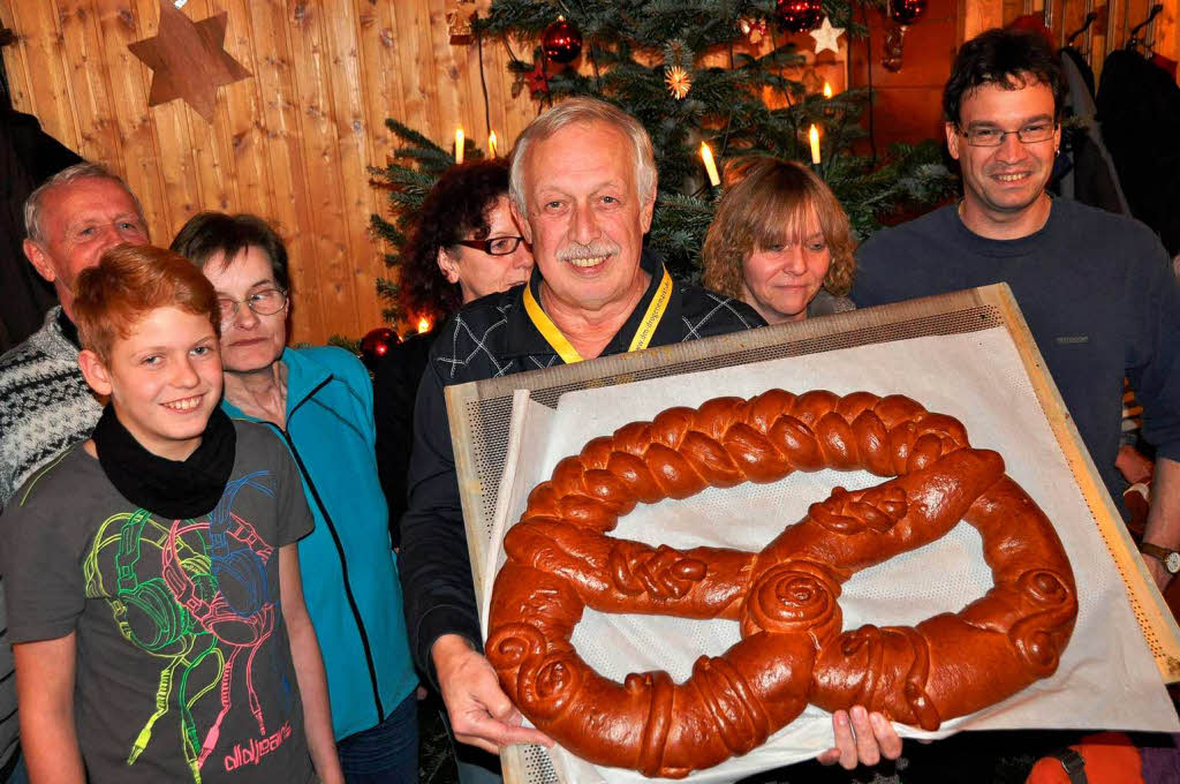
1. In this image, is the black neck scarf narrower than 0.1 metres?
nope
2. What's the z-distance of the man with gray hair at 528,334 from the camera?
Roughly 1.30 metres from the viewpoint.
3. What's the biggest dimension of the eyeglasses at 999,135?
close to 0.12 metres
